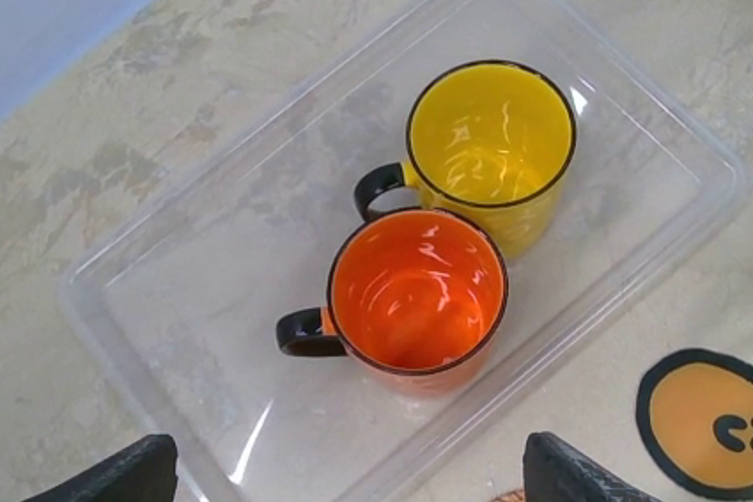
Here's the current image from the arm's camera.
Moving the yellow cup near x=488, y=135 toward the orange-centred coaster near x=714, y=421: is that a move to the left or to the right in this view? Right.
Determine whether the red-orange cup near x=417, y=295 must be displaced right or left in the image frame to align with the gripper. Left.
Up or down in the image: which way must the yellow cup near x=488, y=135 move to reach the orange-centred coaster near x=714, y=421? Down.
